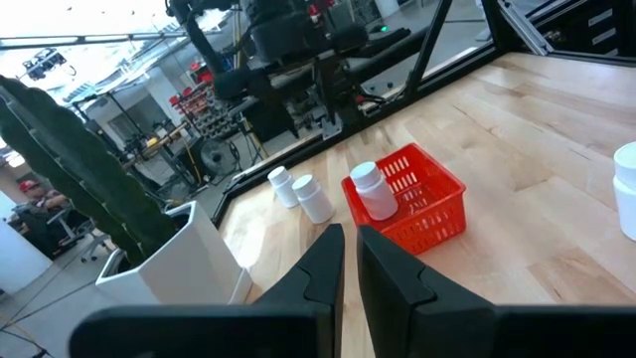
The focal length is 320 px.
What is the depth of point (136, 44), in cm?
386.9
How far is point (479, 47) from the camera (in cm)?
74.9
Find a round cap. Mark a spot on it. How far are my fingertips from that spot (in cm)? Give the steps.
Where the fingertips would meet: pixel (350, 238), depth ≈ 11.0 cm
Round cap: pixel (365, 175), depth ≈ 40.2 cm
Ahead = object depth − fingertip depth = 40.2 − 11.0 = 29.2 cm
Right of the fingertips ≈ 4.5 cm
Down from the fingertips ≈ -2.7 cm
Straight-line distance = √(ahead² + right² + down²) = √(29.2² + 4.5² + (-2.7)²) = 29.7 cm
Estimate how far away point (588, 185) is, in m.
0.32
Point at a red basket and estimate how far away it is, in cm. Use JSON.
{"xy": [427, 222], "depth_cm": 33.3}
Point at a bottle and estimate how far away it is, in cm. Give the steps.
Position in the image: (374, 193)
Edges: (360, 164), (387, 218)
Span in the image = √((387 − 360)² + (218 − 164)²) = 60 px
True span ≈ 7.9 cm
Depth = focal length × true span ÷ span in the image = 320 × 7.9 ÷ 60 = 42.1 cm
